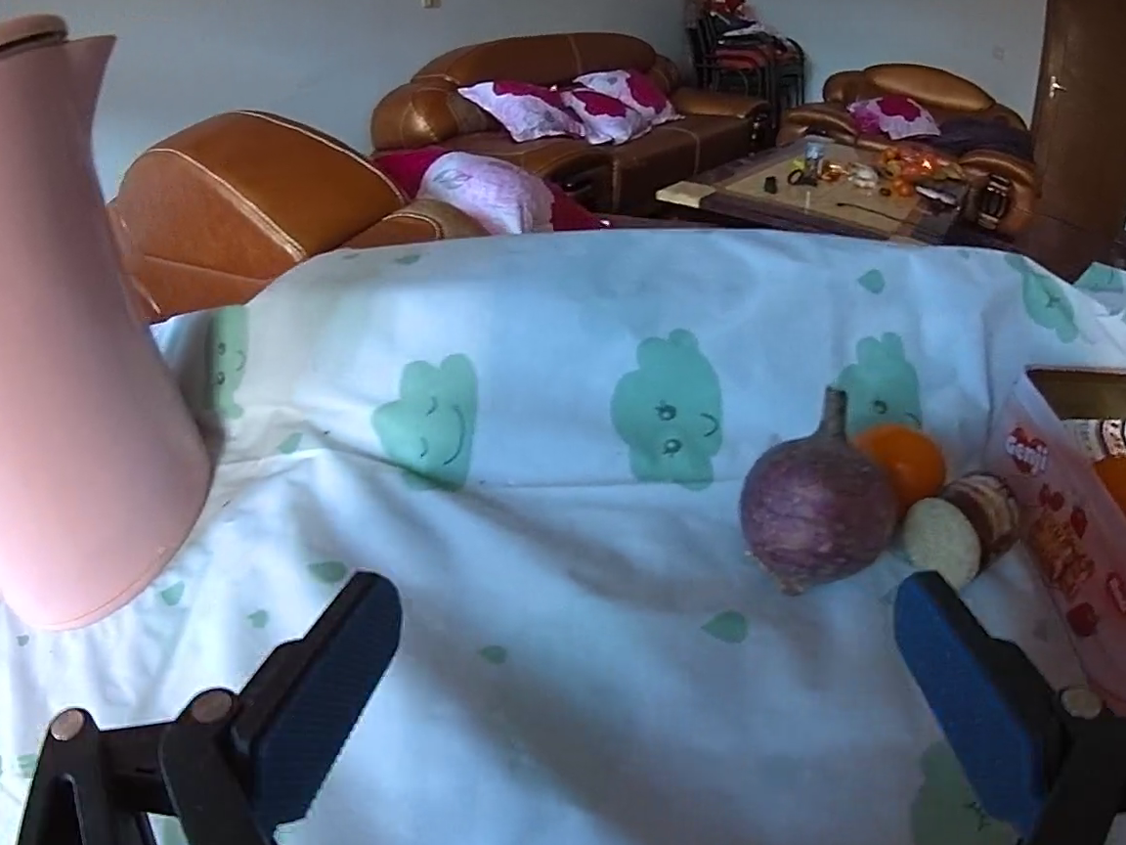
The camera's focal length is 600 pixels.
[request] Any idea how wide the round purple root is? Measure in m. No need to be exact. Number only.
[reply] 0.05
